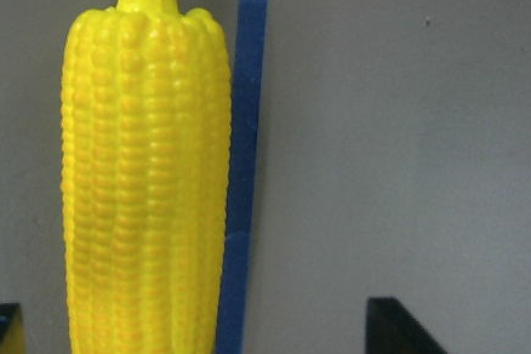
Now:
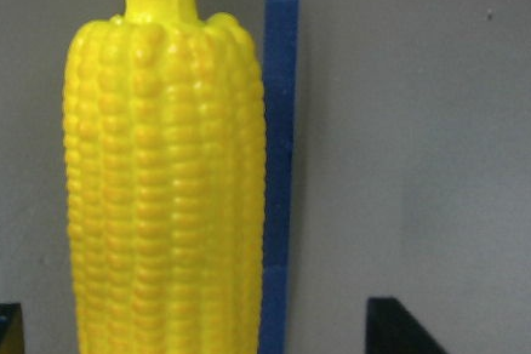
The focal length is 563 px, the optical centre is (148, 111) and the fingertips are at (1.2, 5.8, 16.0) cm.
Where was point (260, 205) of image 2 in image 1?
[224, 171]
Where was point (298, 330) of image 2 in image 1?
[258, 290]
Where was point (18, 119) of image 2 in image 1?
[20, 93]
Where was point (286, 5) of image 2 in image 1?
[256, 5]
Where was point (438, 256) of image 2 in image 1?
[380, 229]
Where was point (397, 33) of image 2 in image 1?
[349, 33]
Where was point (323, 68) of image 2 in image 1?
[285, 60]
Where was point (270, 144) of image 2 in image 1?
[236, 121]
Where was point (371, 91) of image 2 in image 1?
[326, 82]
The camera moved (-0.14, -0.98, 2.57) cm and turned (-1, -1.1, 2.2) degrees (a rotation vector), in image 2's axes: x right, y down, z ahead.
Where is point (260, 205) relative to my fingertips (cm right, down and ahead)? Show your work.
Same point in image 1: (224, 171)
Lens distortion: small
Without the rotation = (224, 171) rotated by (1, 1.1, -2.2) degrees = (237, 158)
Disparity in y = 158 - 205 = -47 px
Pixels from centre = 158 - 111 = 47 px
Depth = (focal length · move down - pixels from centre · move ahead) / disparity = (563 · (-0.98) - 47 · 2.57) / (-47) = (-551.74 - 120.79) / (-47) = -672.53 / (-47) = 14.3 cm
Right of the camera = (x - centre x) · depth / focal length = (260 - 148) · 14.3 / 563 = 2.8 cm
Down from the camera = (y - centre y) · depth / focal length = (205 - 111) · 14.3 / 563 = 2.4 cm
From the fingertips = (right, down, depth) - fingertips = (2.8, 2.4, 14.3) - (1.2, 5.8, 16.0) = (1.6, -3.4, -1.7) cm
Between the fingers? no
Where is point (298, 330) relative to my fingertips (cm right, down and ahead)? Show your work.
Same point in image 1: (258, 290)
Lens distortion: small
Without the rotation = (258, 290) rotated by (1, 1.1, -2.2) degrees = (275, 275)
Disparity in y = 275 - 330 = -55 px
Pixels from centre = 275 - 111 = 164 px
Depth = (focal length · move down - pixels from centre · move ahead) / disparity = (563 · (-0.98) - 164 · 2.57) / (-55) = (-551.74 - 421.48) / (-55) = -973.22 / (-55) = 17.7 cm
Right of the camera = (x - centre x) · depth / focal length = (298 - 148) · 17.7 / 563 = 4.7 cm
Down from the camera = (y - centre y) · depth / focal length = (330 - 111) · 17.7 / 563 = 6.9 cm
From the fingertips = (right, down, depth) - fingertips = (4.7, 6.9, 17.7) - (1.2, 5.8, 16.0) = (3.5, 1.1, 1.7) cm
Between the fingers? no
